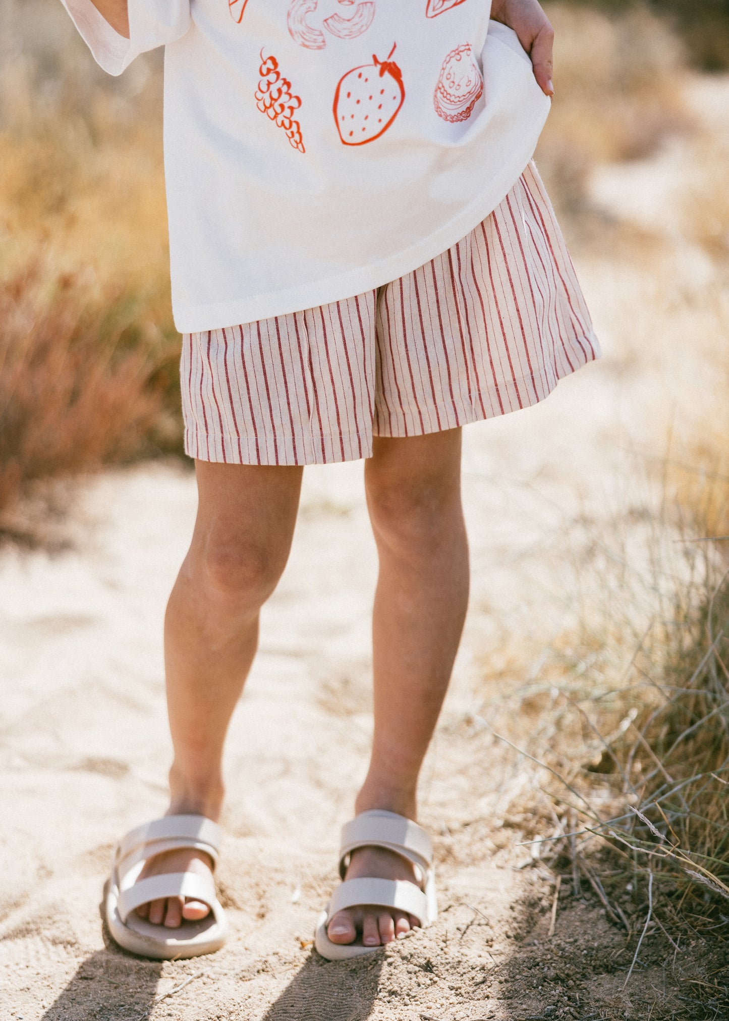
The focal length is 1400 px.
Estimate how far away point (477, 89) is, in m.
1.17
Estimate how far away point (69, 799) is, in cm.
154.2
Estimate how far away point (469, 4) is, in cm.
115.8
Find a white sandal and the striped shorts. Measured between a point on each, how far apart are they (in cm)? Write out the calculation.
White sandal: at (380, 889), depth ≈ 132.1 cm
Striped shorts: at (398, 350), depth ≈ 121.2 cm
Gap in the image plane ≈ 49.7 cm
Depth gap = 132.1 − 121.2 = 10.9 cm
Distance = √(gap in the image plane² + depth gap²) = √(49.7² + 10.9²) = 50.9 cm
